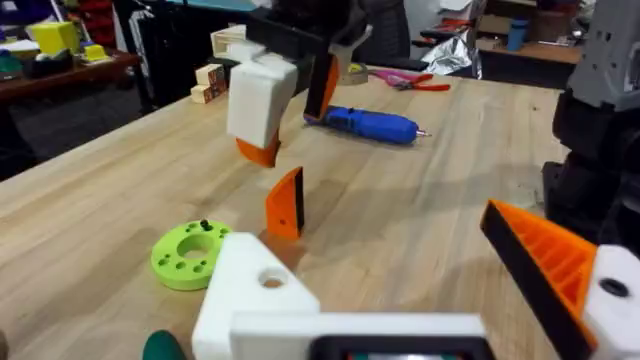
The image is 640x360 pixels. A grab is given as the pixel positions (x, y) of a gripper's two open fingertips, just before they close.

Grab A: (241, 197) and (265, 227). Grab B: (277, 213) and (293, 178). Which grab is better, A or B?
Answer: B

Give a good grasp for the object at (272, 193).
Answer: [[255, 191], [313, 204]]

